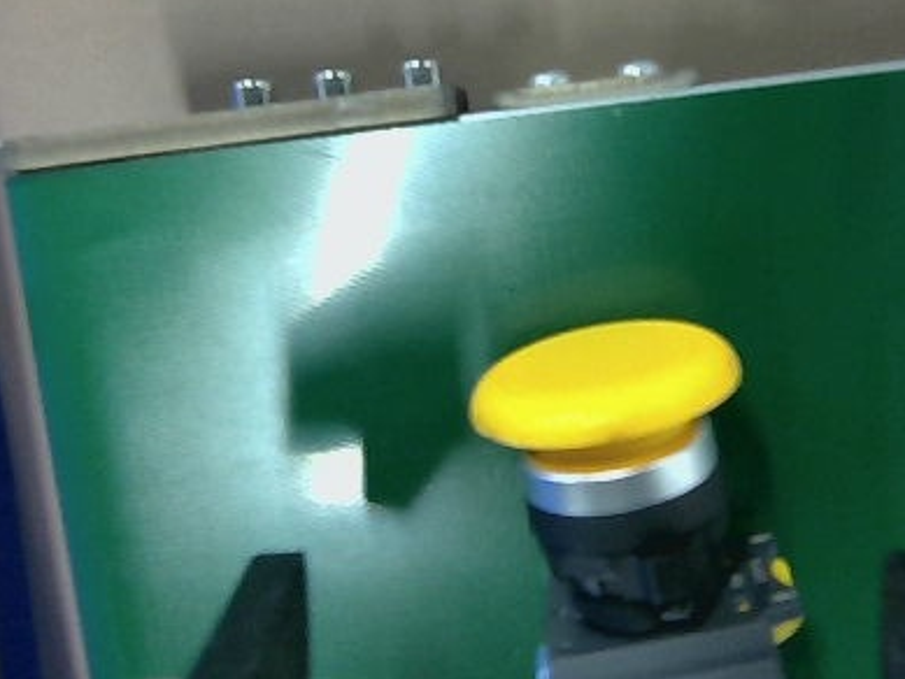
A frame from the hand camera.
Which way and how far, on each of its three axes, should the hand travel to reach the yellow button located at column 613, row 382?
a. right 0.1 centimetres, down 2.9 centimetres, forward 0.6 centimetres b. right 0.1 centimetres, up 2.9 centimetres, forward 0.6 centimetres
b
